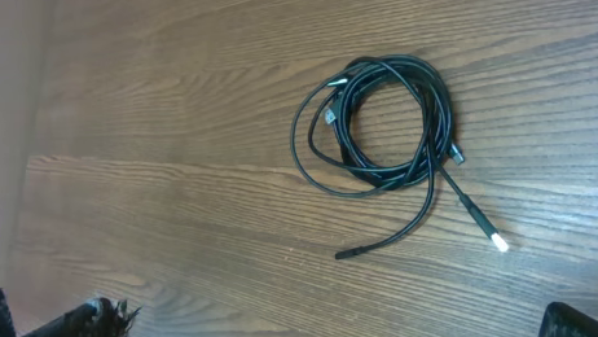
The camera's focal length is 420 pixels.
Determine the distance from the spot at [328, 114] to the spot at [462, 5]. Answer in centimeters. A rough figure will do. 16 centimeters
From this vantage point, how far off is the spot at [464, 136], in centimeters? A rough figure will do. 34 centimeters
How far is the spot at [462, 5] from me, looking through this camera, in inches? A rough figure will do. 14 inches
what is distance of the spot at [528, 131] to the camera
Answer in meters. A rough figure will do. 0.31 meters
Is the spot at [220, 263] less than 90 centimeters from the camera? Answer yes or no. yes
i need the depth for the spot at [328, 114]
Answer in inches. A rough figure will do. 17 inches
